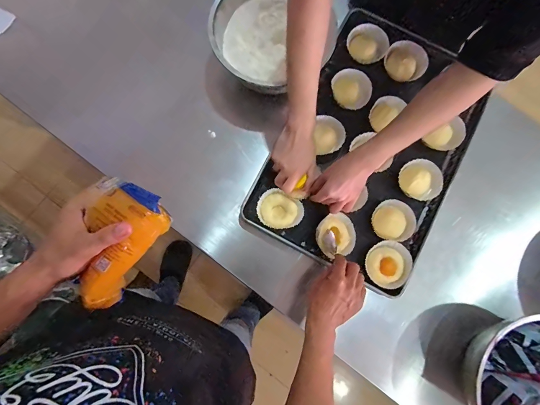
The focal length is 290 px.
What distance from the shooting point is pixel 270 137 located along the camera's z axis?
71.2cm

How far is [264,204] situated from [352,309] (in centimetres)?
27.9

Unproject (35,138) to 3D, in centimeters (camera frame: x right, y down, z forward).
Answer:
(-131.7, -36.1, 164.6)

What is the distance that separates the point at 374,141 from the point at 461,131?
0.259m

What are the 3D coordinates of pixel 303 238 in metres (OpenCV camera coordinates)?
(0.077, 0.083, 0.670)

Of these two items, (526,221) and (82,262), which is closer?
(82,262)

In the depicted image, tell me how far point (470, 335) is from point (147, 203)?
2.334 feet

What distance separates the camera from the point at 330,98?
0.712 metres

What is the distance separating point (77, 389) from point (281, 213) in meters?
0.467

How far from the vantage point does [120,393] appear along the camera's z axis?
281mm

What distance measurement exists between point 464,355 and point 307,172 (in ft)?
1.690

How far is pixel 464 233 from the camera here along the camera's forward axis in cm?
169.8

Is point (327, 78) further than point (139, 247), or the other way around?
point (327, 78)

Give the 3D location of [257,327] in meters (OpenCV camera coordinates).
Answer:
(-0.056, 0.552, 1.296)

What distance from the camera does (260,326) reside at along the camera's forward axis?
1281 mm

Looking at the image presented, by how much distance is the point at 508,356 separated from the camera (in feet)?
1.857

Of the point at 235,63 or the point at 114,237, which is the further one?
the point at 235,63

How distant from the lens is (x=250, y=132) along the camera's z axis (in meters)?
0.713

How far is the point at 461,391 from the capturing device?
0.602 meters

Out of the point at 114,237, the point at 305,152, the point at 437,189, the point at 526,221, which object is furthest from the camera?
the point at 526,221

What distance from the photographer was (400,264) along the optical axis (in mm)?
642

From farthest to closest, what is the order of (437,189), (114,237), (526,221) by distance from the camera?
(526,221)
(437,189)
(114,237)

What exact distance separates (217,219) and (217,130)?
238mm
